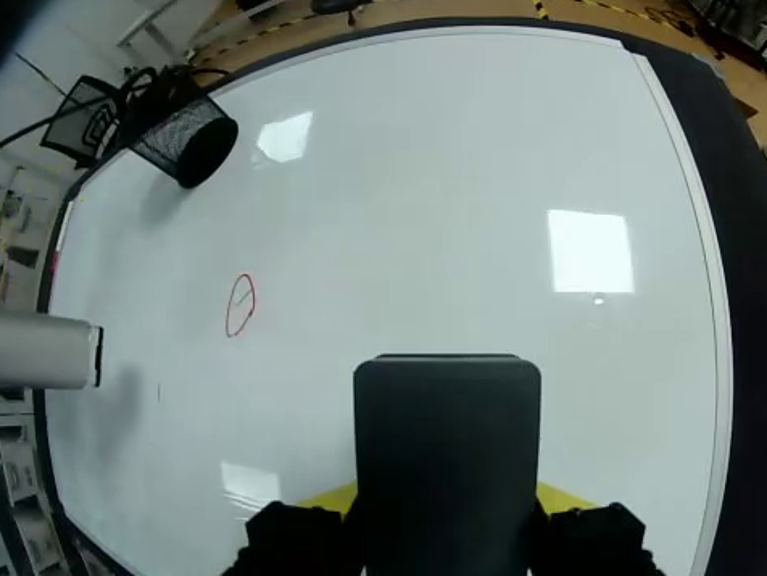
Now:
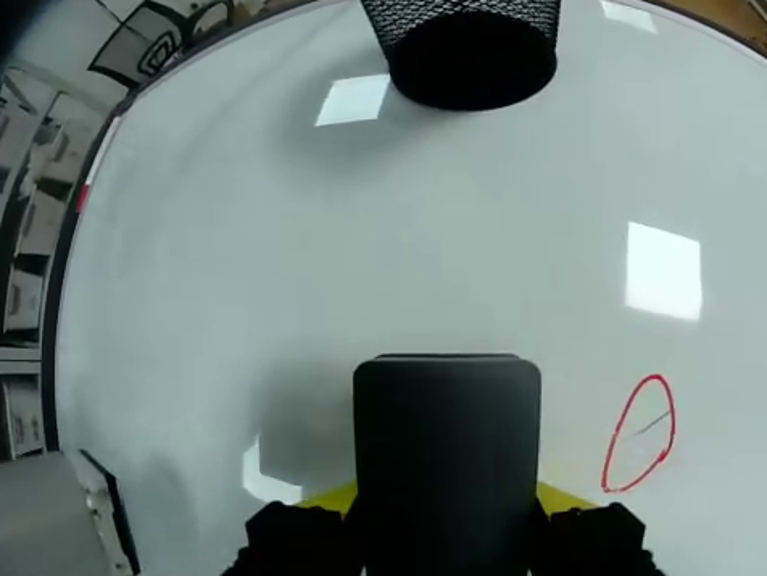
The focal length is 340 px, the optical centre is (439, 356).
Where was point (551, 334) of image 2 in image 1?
[208, 271]
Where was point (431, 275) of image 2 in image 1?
[177, 263]
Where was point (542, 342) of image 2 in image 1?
[205, 276]
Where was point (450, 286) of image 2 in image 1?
[182, 265]
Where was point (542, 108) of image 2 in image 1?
[222, 170]
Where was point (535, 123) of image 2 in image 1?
[218, 180]
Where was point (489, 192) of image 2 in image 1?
[196, 222]
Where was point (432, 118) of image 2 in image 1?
[186, 194]
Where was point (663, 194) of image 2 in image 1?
[260, 187]
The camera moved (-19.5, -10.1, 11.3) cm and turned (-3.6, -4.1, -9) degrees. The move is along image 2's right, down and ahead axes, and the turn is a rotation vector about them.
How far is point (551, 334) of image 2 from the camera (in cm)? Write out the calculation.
In image 1: (208, 271)
Lens distortion: too large to triangulate
Depth ~ 11.4 cm
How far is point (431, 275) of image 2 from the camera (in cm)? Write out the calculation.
In image 1: (177, 263)
Lens distortion: too large to triangulate
Depth ~ 12.2 cm
